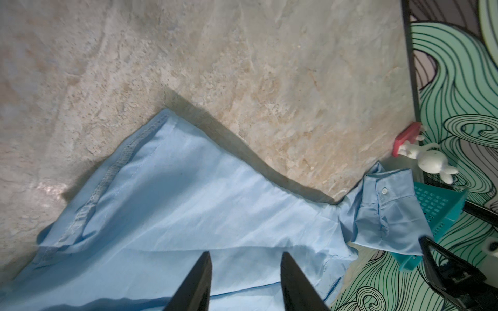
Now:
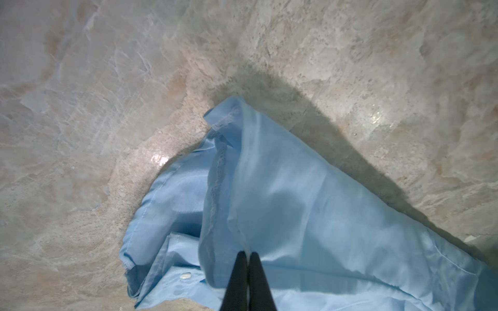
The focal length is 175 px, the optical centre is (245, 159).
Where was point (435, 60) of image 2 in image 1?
[252, 137]
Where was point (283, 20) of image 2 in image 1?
[98, 124]
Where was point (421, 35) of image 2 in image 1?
[235, 124]
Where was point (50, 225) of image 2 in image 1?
out of view
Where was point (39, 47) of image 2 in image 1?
out of view
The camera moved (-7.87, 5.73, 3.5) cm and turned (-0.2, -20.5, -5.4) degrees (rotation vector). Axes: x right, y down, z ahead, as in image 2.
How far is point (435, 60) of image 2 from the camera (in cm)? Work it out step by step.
Same point in image 1: (252, 137)
Lens distortion: small, but non-square pixels can throw off triangulation
Estimated depth ≈ 14.3 cm
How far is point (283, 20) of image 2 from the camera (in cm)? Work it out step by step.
Same point in image 1: (98, 124)
Lens distortion: small, but non-square pixels can throw off triangulation
Estimated depth ≈ 11.9 cm
